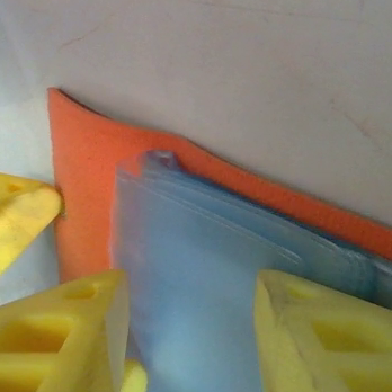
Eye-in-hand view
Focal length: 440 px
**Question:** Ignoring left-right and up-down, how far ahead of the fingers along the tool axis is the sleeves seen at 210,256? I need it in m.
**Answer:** 0.014

